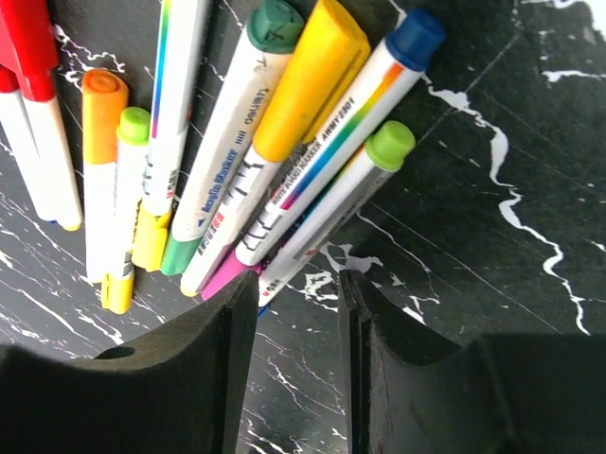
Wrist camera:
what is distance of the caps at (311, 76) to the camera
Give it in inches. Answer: Around 3.5 inches.
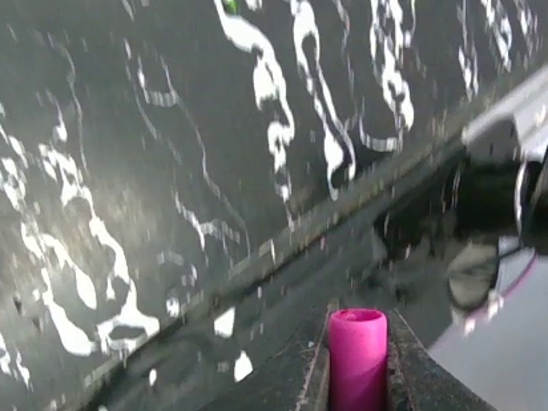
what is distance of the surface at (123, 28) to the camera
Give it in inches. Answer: Around 10.7 inches.
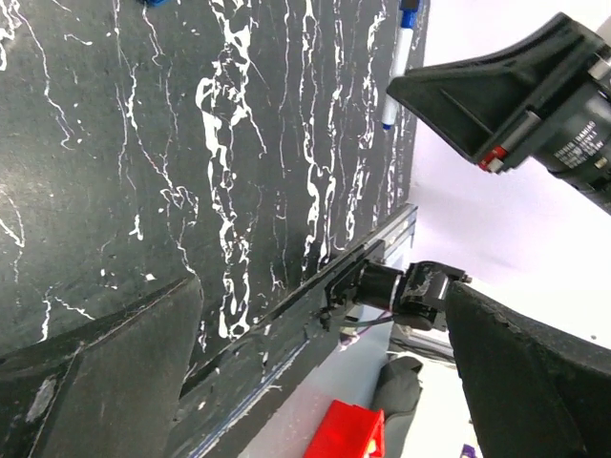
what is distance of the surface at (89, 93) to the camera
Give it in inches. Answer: Around 8.1 inches.
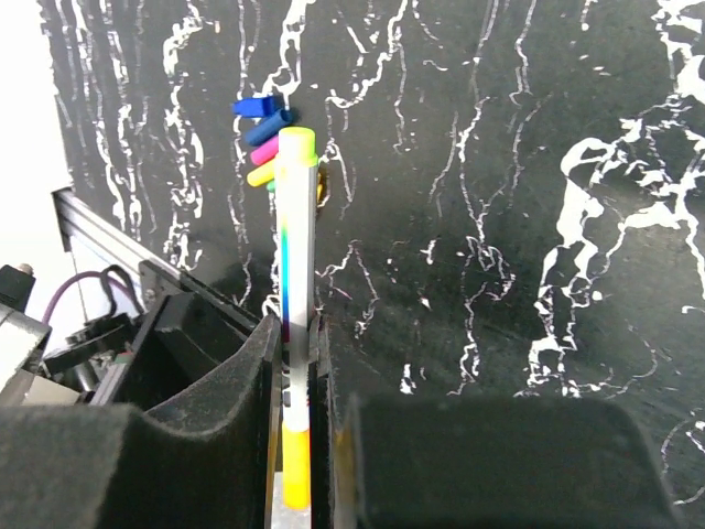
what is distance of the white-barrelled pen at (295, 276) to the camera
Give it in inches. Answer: Around 4.3 inches.
